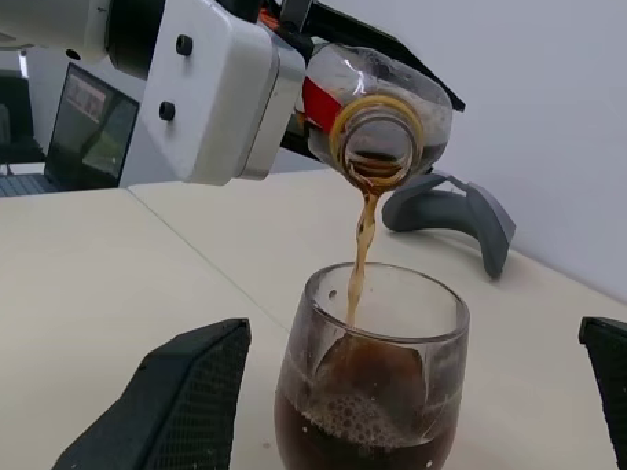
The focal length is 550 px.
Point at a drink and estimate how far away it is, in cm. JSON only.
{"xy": [360, 436], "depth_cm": 17.0}
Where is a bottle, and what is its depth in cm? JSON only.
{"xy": [378, 116], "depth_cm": 16.4}
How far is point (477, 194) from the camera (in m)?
0.640
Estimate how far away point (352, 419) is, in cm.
17.0
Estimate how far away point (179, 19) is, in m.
0.148
